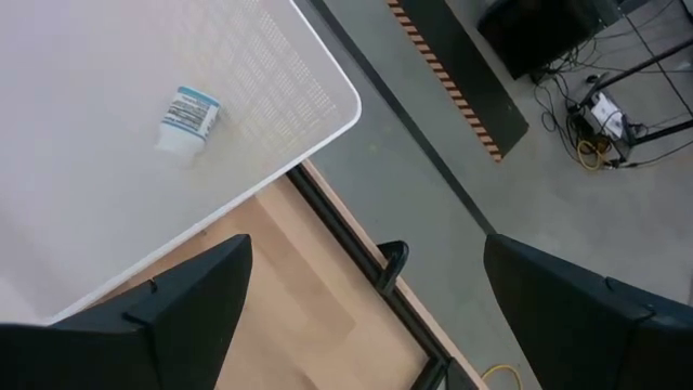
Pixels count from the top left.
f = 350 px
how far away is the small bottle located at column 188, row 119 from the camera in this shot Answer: The depth is 0.385 metres.
